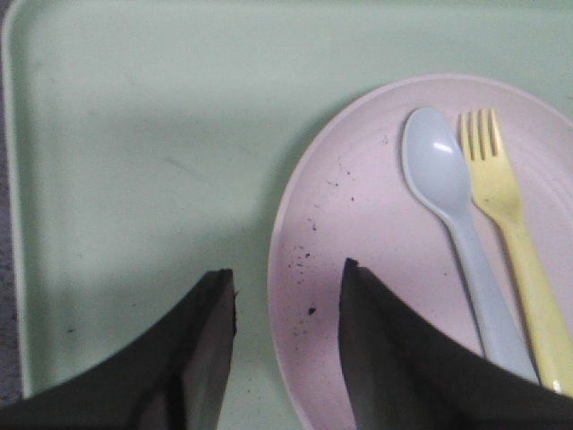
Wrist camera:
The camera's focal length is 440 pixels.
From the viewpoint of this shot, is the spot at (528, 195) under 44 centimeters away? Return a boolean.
True

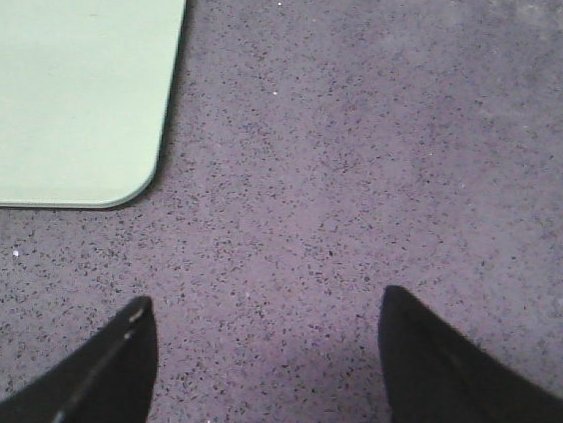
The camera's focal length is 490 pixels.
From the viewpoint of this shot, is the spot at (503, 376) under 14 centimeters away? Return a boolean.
True

